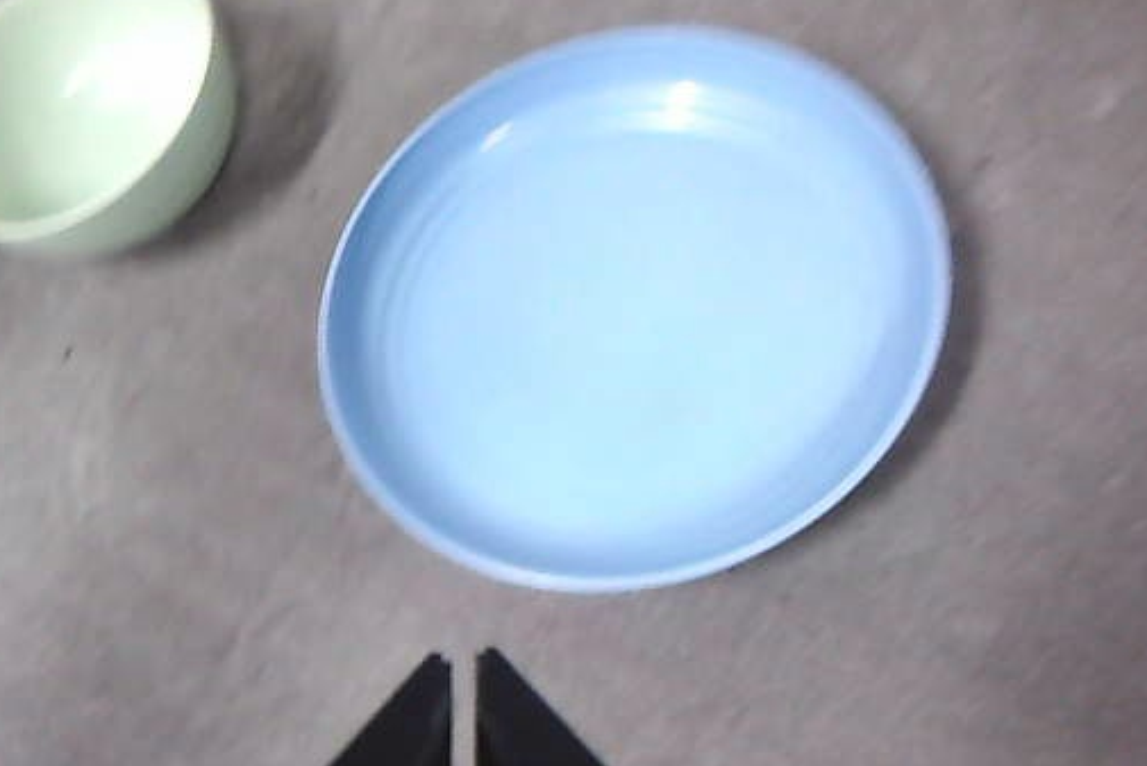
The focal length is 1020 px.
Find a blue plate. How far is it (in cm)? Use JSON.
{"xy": [634, 307], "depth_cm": 34.8}
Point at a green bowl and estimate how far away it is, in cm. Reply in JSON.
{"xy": [80, 107], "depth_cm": 46.3}
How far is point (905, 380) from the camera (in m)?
0.294
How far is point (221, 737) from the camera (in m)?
0.345
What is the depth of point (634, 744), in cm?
30.3
